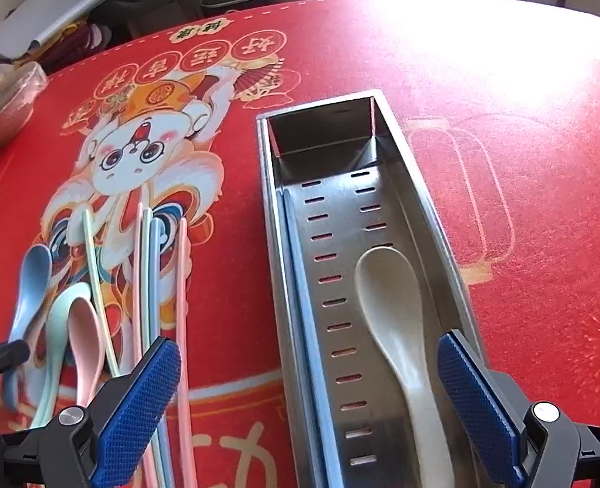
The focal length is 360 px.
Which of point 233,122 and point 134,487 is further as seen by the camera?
point 233,122

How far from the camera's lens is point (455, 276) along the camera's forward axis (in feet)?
0.555

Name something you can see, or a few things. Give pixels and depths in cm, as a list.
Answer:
- steel tray [434, 232]: 18.5 cm
- white spoon [399, 333]: 18.9 cm

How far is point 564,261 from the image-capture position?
0.653 ft

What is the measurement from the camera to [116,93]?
1.358 ft

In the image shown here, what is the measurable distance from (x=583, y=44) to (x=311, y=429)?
1.854 feet

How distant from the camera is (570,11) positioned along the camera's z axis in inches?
15.13

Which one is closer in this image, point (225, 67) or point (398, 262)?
point (398, 262)

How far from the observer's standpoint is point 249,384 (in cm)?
20.0

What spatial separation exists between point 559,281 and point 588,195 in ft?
0.300

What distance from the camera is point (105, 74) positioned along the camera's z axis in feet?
1.512

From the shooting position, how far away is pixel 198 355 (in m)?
0.213

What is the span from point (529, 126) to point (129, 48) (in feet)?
1.938

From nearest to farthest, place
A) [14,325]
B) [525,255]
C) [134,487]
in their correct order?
[134,487], [525,255], [14,325]

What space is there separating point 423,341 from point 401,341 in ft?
0.046

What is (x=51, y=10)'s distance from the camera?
0.651 metres

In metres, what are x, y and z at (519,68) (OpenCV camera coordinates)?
(0.241, -0.194, 0.309)

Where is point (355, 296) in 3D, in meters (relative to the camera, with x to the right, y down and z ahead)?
(0.033, 0.032, 0.216)
